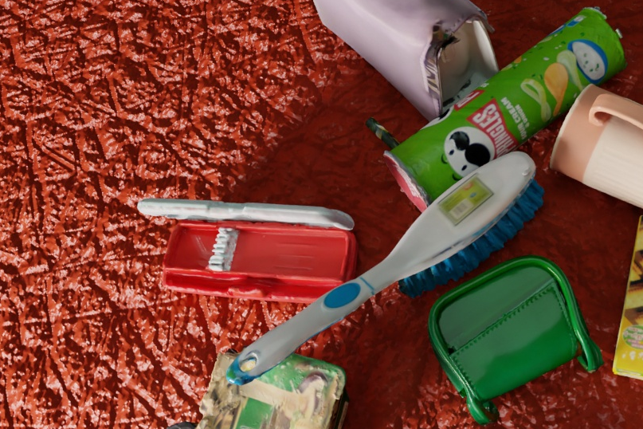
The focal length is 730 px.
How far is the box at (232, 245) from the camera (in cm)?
69.5
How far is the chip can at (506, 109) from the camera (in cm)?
67.6
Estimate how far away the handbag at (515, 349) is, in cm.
63.4
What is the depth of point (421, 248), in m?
0.589
